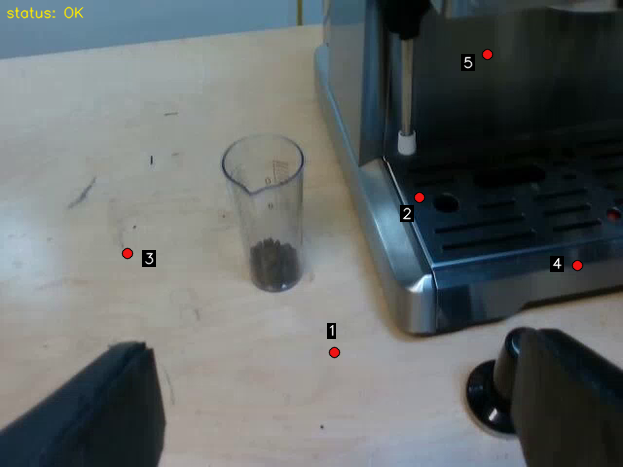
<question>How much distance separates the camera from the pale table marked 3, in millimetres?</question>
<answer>469 mm</answer>
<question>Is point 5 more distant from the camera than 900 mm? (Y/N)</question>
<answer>N</answer>
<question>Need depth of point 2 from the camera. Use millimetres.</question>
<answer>426 mm</answer>
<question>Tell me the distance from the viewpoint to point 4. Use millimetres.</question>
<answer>392 mm</answer>
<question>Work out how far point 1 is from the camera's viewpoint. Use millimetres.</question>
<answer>408 mm</answer>
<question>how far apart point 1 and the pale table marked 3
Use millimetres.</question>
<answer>187 mm</answer>
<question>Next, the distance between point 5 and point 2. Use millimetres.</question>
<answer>107 mm</answer>
